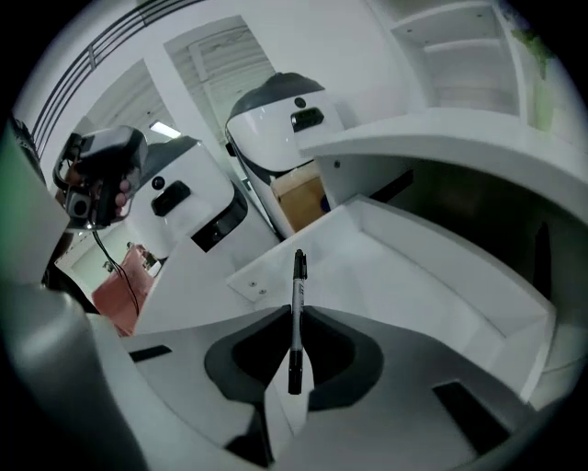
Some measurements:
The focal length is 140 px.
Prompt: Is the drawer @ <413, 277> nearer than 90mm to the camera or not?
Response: Nope.

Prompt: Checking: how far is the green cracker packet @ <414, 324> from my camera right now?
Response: I don't see any green cracker packet in this image.

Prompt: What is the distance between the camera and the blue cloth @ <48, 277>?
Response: I can't spot any blue cloth.

